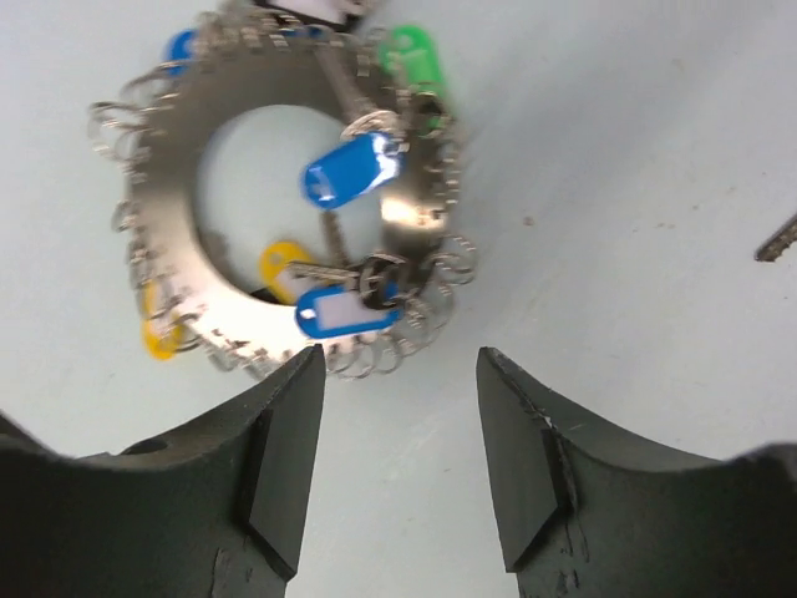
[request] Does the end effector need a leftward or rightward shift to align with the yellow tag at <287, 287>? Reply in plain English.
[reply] With respect to the fingers, the yellow tag at <287, 287> is located on the left.
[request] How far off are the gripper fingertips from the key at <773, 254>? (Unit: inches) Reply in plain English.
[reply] The Euclidean distance from the gripper fingertips to the key at <773, 254> is 7.4 in.
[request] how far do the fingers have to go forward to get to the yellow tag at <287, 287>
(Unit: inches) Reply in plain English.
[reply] Along where the gripper points, the separation between its tips and the yellow tag at <287, 287> is 2.5 in.
